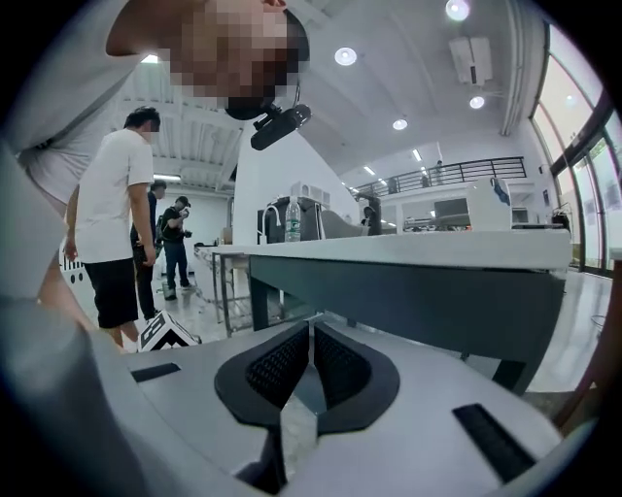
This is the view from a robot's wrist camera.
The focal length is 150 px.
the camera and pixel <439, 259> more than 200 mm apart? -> No.
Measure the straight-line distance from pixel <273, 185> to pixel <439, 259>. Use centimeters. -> It comes to 283.7 cm.
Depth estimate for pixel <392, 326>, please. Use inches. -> It's about 5.4 in away.
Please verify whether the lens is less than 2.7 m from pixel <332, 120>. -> No.
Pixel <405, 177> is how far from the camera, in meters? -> It's about 5.039 m away.
